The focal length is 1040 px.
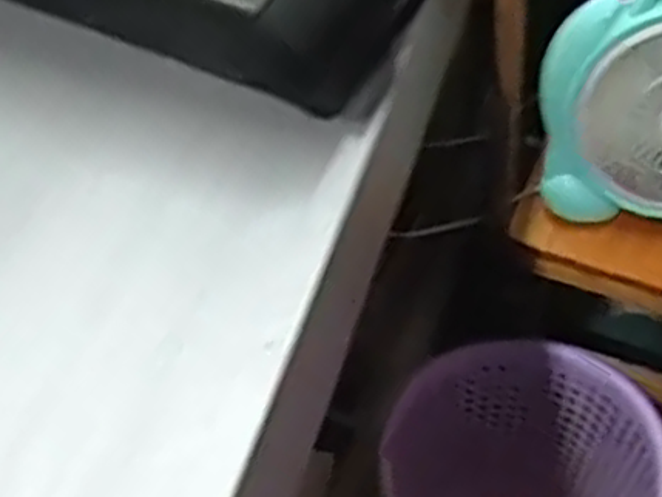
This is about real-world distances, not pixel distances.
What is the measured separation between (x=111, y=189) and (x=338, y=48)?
14.1cm

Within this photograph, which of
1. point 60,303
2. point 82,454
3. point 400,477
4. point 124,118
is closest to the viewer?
point 82,454

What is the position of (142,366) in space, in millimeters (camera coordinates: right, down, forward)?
(-86, 55, 493)

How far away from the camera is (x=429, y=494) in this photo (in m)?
1.120

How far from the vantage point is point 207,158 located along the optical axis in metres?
0.578

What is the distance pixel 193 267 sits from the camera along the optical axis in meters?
0.530

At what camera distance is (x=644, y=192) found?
0.887 metres

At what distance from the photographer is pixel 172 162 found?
1.899 ft

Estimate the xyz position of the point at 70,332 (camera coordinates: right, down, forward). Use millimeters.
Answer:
(-121, 40, 505)

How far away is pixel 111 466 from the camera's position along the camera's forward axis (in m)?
0.455

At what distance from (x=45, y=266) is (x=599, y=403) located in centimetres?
65.8

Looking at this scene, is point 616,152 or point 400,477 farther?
point 400,477

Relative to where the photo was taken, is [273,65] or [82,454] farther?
[273,65]

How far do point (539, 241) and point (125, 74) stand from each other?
44.2 cm

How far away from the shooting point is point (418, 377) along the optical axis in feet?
3.532

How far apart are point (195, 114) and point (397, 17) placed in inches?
5.64

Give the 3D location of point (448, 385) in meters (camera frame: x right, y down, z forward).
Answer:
(0.122, 0.143, 1.071)

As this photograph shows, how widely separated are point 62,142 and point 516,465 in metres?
0.672

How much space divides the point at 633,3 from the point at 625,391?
0.379 metres

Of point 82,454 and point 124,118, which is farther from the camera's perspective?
point 124,118

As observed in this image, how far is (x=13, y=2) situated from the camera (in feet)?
2.133

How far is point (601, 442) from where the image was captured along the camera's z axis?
3.427 feet

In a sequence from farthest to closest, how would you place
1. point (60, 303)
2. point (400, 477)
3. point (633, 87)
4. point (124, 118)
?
point (400, 477)
point (633, 87)
point (124, 118)
point (60, 303)
